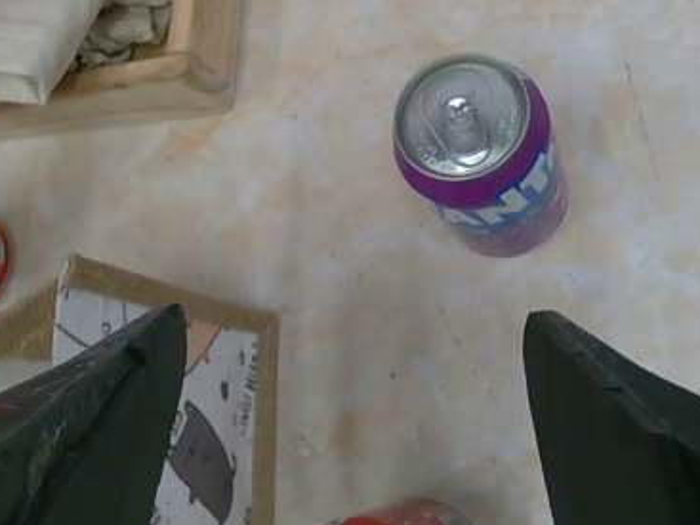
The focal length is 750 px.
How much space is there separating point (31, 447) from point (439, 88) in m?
0.241

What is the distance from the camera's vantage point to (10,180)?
1.695 feet

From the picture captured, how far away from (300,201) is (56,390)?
33.9 cm

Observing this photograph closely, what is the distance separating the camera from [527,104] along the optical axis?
11.03 inches

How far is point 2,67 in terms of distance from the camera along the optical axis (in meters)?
0.399

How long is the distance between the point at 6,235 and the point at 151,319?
420mm

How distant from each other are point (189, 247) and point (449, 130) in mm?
218

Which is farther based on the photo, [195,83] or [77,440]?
[195,83]

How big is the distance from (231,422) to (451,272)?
0.441ft

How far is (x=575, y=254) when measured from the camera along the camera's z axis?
0.375m

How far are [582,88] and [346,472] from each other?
237 mm

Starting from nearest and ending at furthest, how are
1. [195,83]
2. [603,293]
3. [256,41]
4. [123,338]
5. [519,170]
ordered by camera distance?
1. [123,338]
2. [519,170]
3. [603,293]
4. [195,83]
5. [256,41]

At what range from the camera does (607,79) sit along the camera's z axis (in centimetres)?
38.8

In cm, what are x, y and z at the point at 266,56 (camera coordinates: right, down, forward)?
(-5.3, -13.0, 46.6)

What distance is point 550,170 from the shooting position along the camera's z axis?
0.310 metres

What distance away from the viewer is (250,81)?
1.530 ft

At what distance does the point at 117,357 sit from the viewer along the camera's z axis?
0.114m

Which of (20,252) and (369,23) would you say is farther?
(20,252)

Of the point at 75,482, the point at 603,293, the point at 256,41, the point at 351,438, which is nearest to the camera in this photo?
the point at 75,482

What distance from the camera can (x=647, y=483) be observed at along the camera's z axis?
85 millimetres

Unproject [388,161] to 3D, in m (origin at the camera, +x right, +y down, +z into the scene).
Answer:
(0.022, -0.057, 0.421)

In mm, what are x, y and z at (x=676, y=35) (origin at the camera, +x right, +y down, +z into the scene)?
(172, -119, 380)

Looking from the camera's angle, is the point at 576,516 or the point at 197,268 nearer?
the point at 576,516
